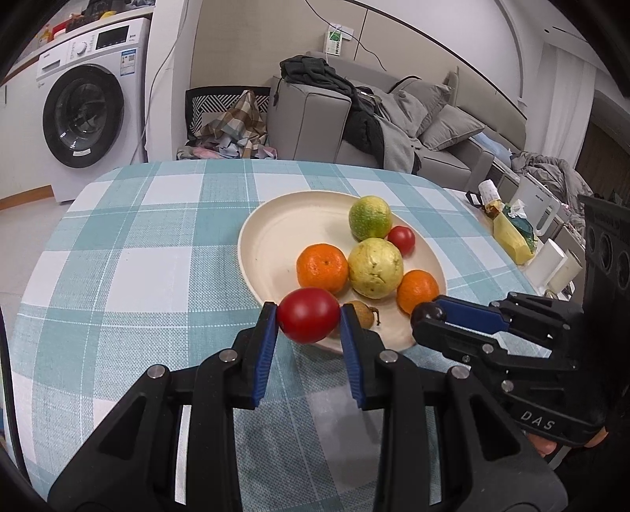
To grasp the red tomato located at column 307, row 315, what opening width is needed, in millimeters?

30 mm wide.

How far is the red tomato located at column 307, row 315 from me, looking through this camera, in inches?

4.3 in or so.

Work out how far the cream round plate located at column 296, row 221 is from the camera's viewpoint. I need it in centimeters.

The camera is 25.8 cm from the cream round plate located at column 296, row 221.

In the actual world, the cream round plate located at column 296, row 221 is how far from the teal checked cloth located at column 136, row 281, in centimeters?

Close to 17.1 cm.

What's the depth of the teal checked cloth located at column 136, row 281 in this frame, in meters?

Estimated at 0.168 m.

